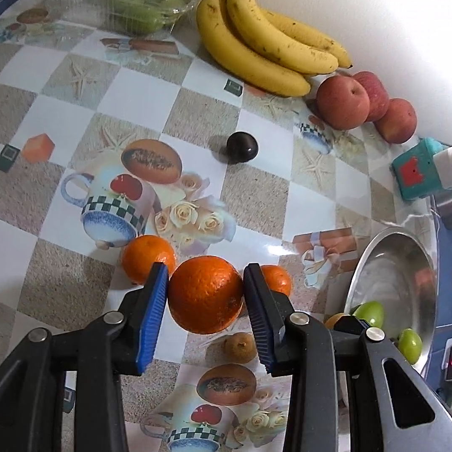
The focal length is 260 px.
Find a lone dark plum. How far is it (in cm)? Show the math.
Location: (242, 148)
Endpoints: (225, 148), (257, 145)
Span in pixels = √((257 − 225)² + (148 − 145)²) = 32 px
Actual span ≈ 2.9 cm
Depth = focal length × actual span / span in pixels = 260 × 2.9 / 32 = 23.6 cm
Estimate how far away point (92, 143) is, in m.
0.21
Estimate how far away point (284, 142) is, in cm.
26.7
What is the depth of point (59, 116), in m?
0.20
